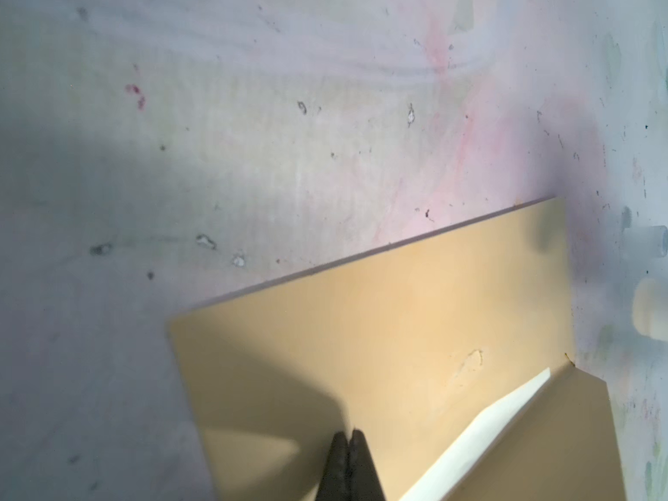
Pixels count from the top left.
Operator: Is the camera more than 80 millimetres away from point (543, 377)? Return a boolean.
Robot: true
Operator: how far is point (415, 134) from point (650, 30) in real life
I need it in millimetres.
Robot: About 370 millimetres.
Operator: Tell me how far it is between point (653, 434) and point (543, 377). I need it in millimetres.
Robot: Looks like 308 millimetres.
